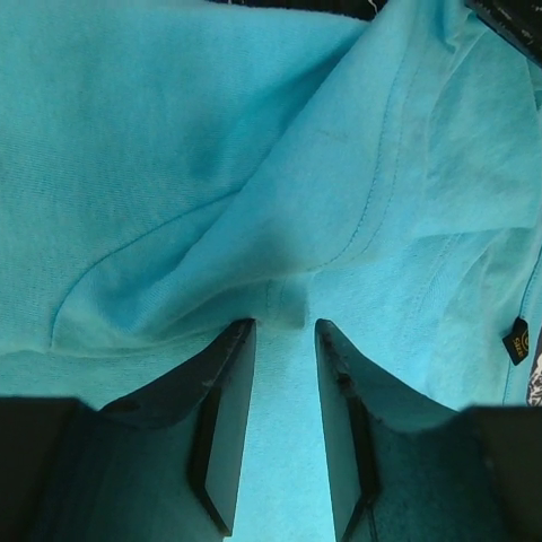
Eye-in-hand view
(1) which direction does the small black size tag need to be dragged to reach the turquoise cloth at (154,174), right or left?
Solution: Left
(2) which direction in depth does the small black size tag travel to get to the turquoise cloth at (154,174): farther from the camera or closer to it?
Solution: Closer
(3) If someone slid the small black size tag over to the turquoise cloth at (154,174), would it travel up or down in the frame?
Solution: Up
